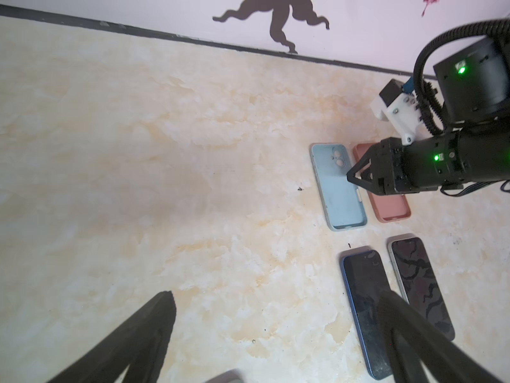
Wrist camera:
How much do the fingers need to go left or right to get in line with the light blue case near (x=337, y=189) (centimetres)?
11.3 centimetres to the right
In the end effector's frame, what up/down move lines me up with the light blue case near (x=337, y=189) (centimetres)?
9.1 centimetres down
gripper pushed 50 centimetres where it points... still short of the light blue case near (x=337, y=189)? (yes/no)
no
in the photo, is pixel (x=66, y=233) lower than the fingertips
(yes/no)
no
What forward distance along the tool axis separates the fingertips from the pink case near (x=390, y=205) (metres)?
0.274 metres
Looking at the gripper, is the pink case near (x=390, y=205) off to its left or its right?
right
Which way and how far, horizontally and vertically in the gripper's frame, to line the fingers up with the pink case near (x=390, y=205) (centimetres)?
21.6 centimetres to the right / 12.4 centimetres down
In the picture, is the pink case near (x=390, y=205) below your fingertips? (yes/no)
no
